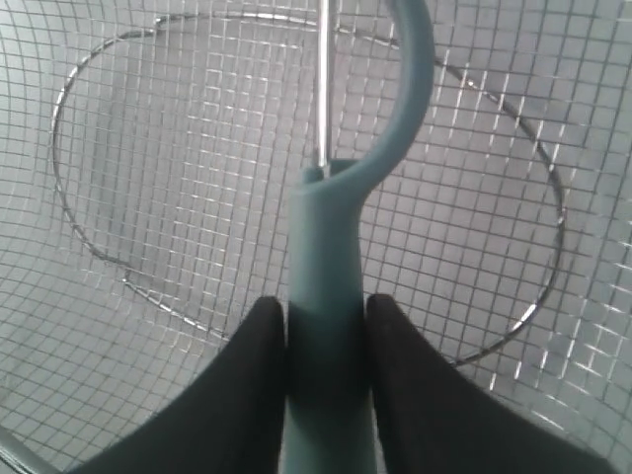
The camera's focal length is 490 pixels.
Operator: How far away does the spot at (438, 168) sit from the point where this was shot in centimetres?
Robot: 16.8
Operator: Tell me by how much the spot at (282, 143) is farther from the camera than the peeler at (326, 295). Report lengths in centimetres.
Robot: 8.6
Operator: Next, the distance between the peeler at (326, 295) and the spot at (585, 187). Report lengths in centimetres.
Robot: 10.1
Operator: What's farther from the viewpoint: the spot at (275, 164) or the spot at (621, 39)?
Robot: spot at (275, 164)
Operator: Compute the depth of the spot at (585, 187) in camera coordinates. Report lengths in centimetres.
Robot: 15.4
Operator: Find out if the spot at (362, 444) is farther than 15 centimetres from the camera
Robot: No.
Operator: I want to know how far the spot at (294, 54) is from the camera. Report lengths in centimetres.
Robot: 18.2
